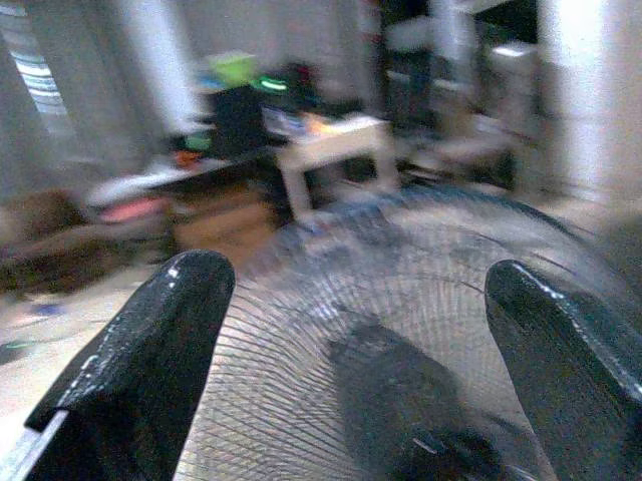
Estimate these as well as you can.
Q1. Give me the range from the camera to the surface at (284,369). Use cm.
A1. 28.8 cm.

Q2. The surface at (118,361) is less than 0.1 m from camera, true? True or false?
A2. True.

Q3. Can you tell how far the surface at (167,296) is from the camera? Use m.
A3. 0.072 m.

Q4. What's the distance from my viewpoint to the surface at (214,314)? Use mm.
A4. 86 mm.

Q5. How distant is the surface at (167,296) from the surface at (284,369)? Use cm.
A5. 23.0 cm.

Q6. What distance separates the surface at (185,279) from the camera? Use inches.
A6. 3.0 in.

